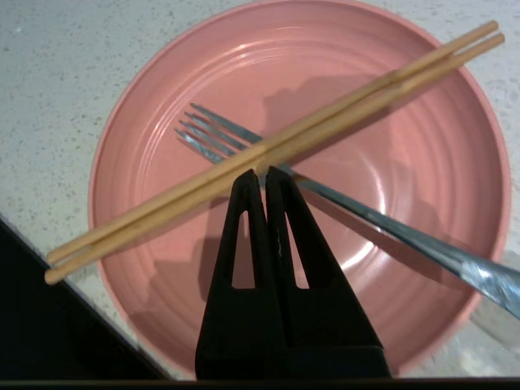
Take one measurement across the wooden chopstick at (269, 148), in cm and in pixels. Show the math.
Real size ≈ 1.2 cm
Endpoints: (265, 140), (277, 163)
Apparent size = √((277 − 265)² + (163 − 140)²) = 26 px
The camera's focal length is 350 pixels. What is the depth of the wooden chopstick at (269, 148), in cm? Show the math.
Distance = focal length × real size / apparent size = 350 × 1.2 / 26 = 16.2 cm
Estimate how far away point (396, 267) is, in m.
0.165
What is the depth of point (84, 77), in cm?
24.7
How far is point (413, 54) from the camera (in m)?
0.168
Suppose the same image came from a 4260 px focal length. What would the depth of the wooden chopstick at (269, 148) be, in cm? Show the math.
Distance = focal length × real size / apparent size = 4260 × 1.2 / 26 = 196.6 cm
